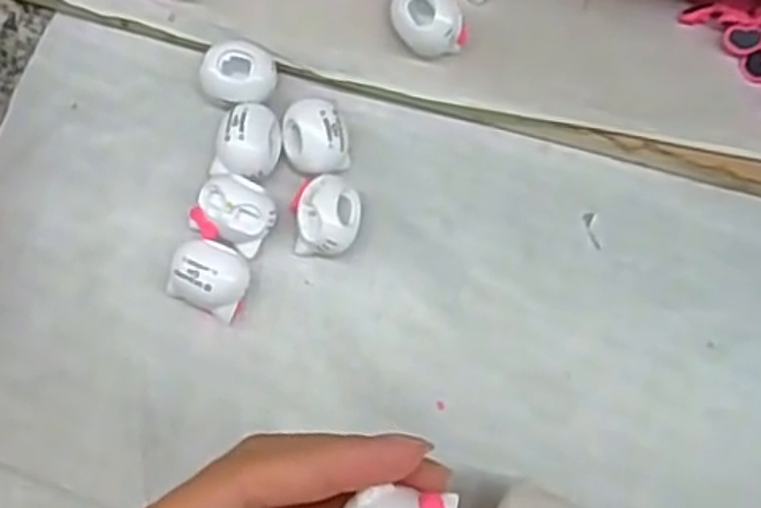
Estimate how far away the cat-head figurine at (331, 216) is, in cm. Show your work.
Edges: (327, 174), (327, 257)
True span ≈ 2.7 cm
Span in pixels = 257 - 174 = 83 px
Focal length ≈ 920 px
Depth = focal length * true span / span in pixels = 920 * 2.7 / 83 = 29.9 cm
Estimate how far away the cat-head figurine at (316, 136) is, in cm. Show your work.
Edges: (316, 97), (316, 175)
True span ≈ 2.6 cm
Span in pixels = 175 - 97 = 78 px
Depth = focal length * true span / span in pixels = 920 * 2.6 / 78 = 30.7 cm
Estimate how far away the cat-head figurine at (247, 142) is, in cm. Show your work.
Edges: (252, 102), (252, 180)
True span ≈ 2.6 cm
Span in pixels = 180 - 102 = 78 px
Depth = focal length * true span / span in pixels = 920 * 2.6 / 78 = 30.7 cm
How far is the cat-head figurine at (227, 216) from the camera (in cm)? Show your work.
Edges: (197, 194), (271, 231)
True span ≈ 2.7 cm
Span in pixels = sqrt((271 - 197)^2 + (231 - 194)^2) = 83 px
Depth = focal length * true span / span in pixels = 920 * 2.7 / 83 = 29.9 cm
